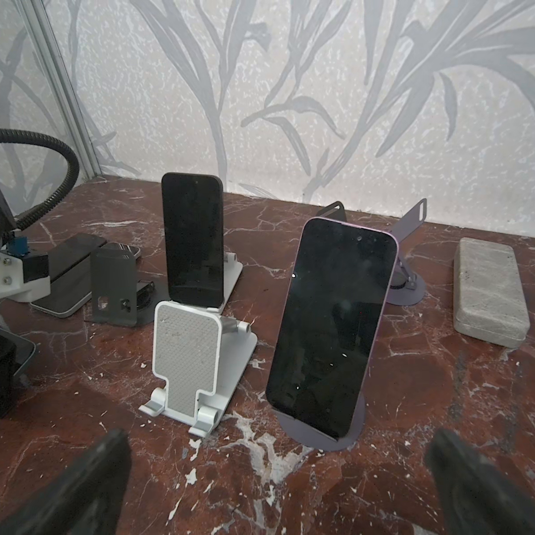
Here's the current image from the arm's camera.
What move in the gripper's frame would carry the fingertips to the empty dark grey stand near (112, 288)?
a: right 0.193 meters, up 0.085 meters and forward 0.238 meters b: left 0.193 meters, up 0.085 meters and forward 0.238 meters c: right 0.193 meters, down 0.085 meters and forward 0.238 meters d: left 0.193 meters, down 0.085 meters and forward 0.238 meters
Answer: d
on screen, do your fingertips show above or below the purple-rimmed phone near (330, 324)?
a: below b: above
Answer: a
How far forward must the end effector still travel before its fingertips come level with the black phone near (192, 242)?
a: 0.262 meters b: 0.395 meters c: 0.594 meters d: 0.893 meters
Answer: a
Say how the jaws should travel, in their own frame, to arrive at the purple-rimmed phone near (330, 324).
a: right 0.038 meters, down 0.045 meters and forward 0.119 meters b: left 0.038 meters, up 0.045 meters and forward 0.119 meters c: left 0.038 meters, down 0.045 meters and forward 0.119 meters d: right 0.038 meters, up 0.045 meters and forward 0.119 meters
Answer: a
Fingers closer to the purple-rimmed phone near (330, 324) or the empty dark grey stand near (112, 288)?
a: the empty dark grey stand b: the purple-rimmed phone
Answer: b
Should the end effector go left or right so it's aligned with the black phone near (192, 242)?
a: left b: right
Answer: a
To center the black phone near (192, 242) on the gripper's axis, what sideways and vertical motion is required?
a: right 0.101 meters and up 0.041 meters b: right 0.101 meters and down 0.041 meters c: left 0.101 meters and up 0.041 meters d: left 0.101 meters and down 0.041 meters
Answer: d
